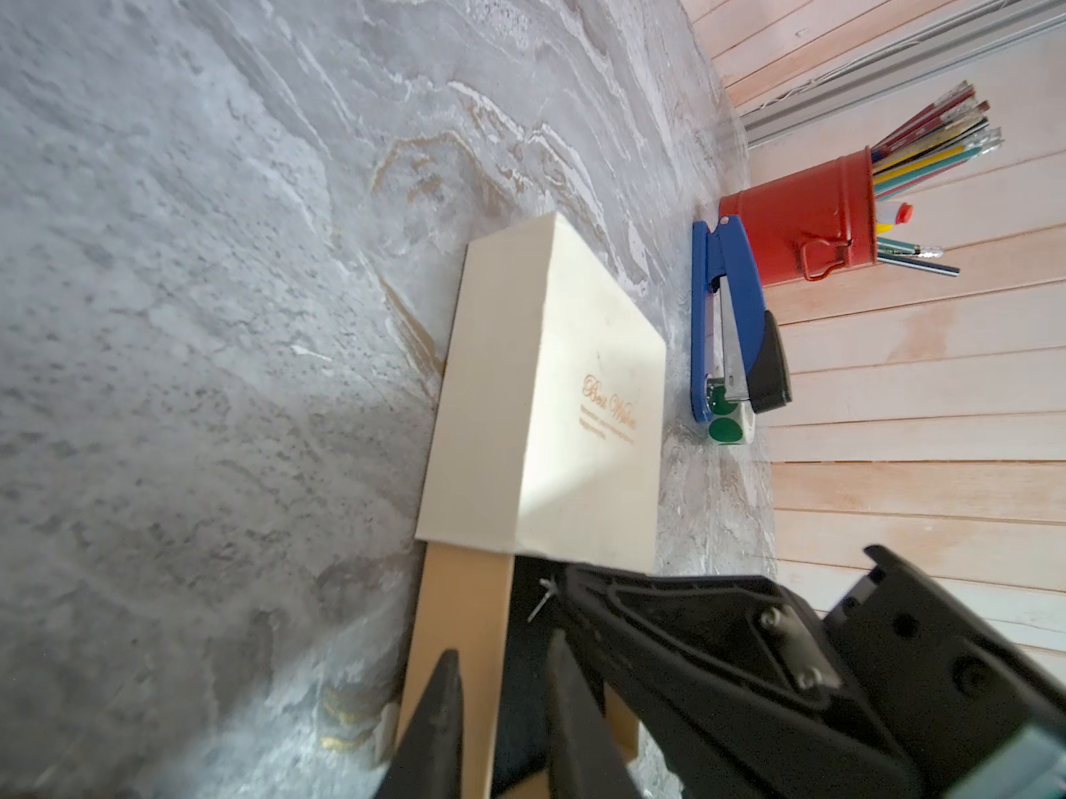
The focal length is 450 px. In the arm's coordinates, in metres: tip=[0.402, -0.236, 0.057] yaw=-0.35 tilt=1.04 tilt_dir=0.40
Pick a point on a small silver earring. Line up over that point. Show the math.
Small silver earring: at (549, 592)
Going straight down, the gripper lands at: (468, 650)
Offset right in the image ≈ 0.041 m
Offset up in the image ≈ 0.004 m
Image right, in the arm's axes = (cos(yaw), sin(yaw)) = (cos(-0.35), sin(-0.35)) = (0.939, -0.343)
Image up, in the arm's axes = (-sin(yaw), cos(yaw)) = (0.343, 0.939)
Move = offset right * image right + offset up * image up = 0.041 * (0.939, -0.343) + 0.004 * (0.343, 0.939) = (0.040, -0.010) m
Target = tip + move = (0.402, -0.236) + (0.040, -0.010) = (0.442, -0.246) m
Length of the move = sqrt(0.040^2 + (-0.010)^2) = 0.041 m
Lined up before moving (within 0.02 m)? 0.041 >= 0.02, so no
